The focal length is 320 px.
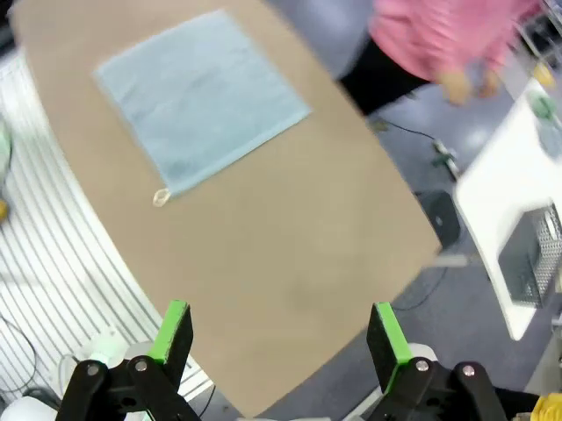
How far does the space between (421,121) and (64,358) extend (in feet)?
7.329

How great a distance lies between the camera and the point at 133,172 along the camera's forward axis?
53.0 cm

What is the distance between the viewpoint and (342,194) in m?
0.656

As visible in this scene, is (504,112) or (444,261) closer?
(444,261)

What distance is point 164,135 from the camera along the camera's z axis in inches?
21.92

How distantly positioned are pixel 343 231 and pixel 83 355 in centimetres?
62.8

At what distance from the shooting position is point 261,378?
1.794 feet

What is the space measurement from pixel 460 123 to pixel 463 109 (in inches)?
6.63

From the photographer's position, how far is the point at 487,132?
2206 mm

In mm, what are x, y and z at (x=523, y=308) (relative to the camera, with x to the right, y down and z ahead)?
(828, 312, 833)

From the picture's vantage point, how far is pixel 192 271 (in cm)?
53.8

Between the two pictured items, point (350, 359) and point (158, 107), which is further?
point (350, 359)

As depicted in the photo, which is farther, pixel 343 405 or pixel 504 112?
pixel 504 112

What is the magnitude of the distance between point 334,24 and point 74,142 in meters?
1.952

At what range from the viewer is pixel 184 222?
547 mm

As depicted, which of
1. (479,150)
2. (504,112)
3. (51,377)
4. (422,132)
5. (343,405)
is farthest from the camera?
(504,112)

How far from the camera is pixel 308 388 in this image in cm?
148.5

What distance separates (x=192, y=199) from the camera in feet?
1.830

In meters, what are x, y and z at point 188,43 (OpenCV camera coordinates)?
(-0.205, -0.380, 0.602)

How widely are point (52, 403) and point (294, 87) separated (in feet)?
3.024

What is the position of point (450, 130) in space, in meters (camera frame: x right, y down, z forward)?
(1.235, -0.639, 2.047)

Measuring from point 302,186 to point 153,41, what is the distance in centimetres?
45.6

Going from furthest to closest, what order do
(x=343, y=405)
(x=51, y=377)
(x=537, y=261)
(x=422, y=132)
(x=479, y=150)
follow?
1. (x=479, y=150)
2. (x=422, y=132)
3. (x=343, y=405)
4. (x=537, y=261)
5. (x=51, y=377)
